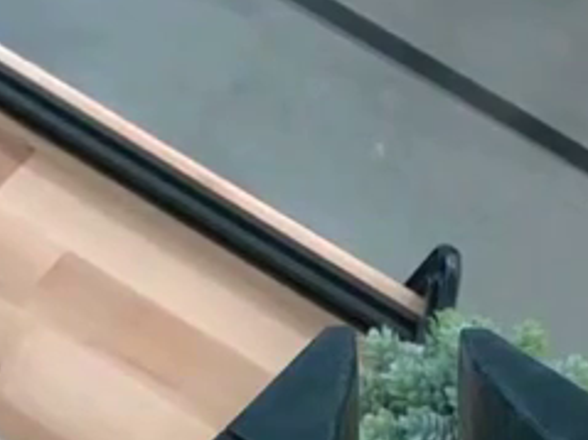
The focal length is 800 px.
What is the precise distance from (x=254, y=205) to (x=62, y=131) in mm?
124

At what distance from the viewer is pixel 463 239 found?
1.633 m

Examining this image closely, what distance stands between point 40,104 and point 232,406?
219 millimetres

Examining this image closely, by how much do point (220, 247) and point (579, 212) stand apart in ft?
4.701

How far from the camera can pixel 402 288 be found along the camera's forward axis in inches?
19.70

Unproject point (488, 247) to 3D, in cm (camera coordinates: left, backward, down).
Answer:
(-40.3, -164.3, 5.6)

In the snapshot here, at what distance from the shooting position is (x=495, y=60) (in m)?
1.946

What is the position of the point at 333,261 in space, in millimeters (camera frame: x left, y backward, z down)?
(-25, -499, 26)

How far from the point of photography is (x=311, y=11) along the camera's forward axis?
187.4 centimetres

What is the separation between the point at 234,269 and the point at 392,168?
1230 mm

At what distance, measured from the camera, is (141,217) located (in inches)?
19.41

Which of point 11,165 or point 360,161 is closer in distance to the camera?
point 11,165

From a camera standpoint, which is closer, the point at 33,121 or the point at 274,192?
the point at 33,121

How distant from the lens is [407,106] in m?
1.794

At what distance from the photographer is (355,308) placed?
1.583 feet

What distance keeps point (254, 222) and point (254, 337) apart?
7.0cm

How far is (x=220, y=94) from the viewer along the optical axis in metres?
1.680

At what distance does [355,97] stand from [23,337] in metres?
1.399

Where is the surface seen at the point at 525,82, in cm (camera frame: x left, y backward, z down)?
(-56.5, -192.9, -33.6)

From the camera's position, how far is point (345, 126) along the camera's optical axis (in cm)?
171.8

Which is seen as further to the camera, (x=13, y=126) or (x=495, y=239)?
(x=495, y=239)
